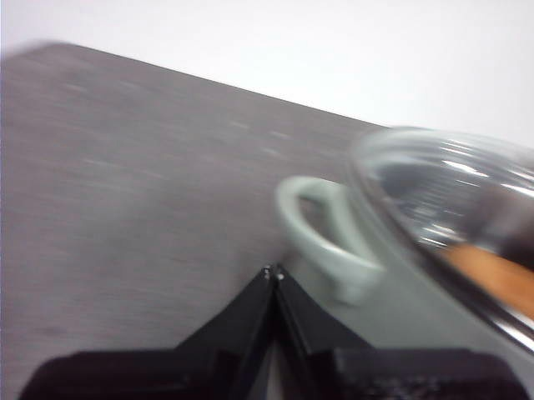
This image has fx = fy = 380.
Question: Relative to the gripper, how far over to the left or right is the potato at pixel (491, 271)?
a: right: 17.1 centimetres b: left: 17.1 centimetres
Answer: a

Question: Am I, at my fingertips, closer than 10 centimetres to the lid at pixel (451, 195)?
a: Yes b: No
Answer: b

Question: How much approach distance remains between the fingertips and the potato at pixel (491, 271)?
a: 2.2 centimetres b: 14.5 centimetres c: 4.1 centimetres d: 7.7 centimetres
Answer: b

